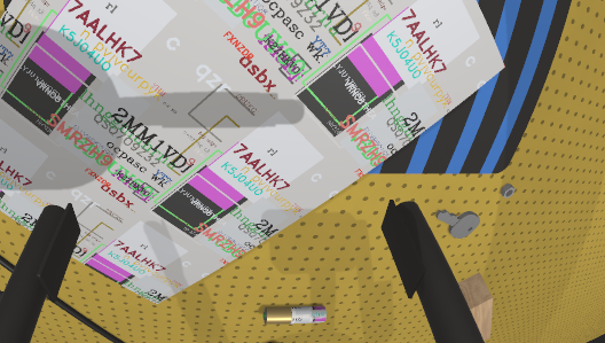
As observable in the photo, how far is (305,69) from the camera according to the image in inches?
5.85

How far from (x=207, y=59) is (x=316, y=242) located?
15.8cm

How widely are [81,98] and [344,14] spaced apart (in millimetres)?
110

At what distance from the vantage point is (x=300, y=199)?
19.1 cm

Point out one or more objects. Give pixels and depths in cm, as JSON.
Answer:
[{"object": "book", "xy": [215, 63], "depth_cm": 14.0}, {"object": "nut", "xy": [508, 191], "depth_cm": 26.1}, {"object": "key", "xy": [460, 223], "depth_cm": 27.3}, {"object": "battery", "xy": [295, 314], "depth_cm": 29.6}]

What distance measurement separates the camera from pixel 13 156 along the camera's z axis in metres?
0.14

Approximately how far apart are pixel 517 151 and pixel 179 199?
22.4cm

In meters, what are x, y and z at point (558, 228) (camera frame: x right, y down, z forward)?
(0.260, 0.060, 0.328)

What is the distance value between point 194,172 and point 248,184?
0.085 feet

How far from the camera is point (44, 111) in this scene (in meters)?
0.14

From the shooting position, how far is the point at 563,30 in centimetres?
19.2

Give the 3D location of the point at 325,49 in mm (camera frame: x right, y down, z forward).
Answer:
(10, -47, 145)

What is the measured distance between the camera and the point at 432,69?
159mm

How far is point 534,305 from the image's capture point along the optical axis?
0.44 meters

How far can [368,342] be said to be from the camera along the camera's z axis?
382 mm
